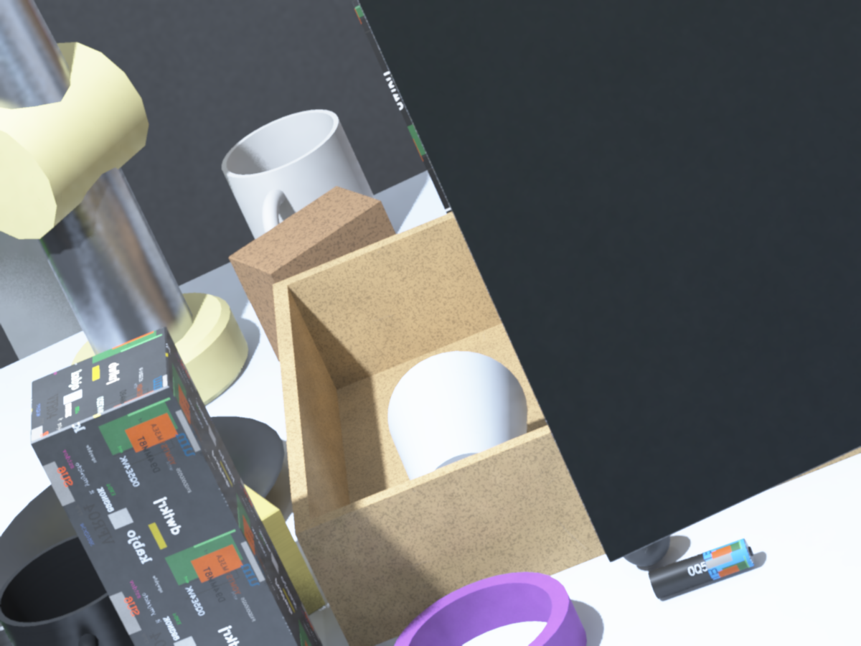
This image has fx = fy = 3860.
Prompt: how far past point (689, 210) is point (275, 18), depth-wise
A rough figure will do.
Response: Approximately 3.2 metres.

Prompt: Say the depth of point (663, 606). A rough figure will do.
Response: Approximately 1.9 metres.

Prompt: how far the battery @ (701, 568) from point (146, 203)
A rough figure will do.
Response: Approximately 2.6 metres.

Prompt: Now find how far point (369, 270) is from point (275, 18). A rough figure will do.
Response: Approximately 2.6 metres.

